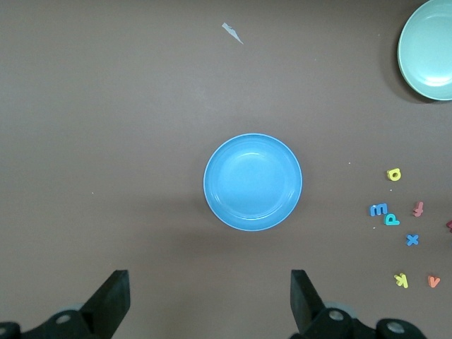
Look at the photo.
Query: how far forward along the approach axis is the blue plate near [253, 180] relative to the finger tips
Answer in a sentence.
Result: Looking down the gripper's axis, the fingertips are behind the blue plate near [253, 180] by 401 mm.
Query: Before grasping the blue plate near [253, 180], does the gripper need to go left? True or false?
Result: false
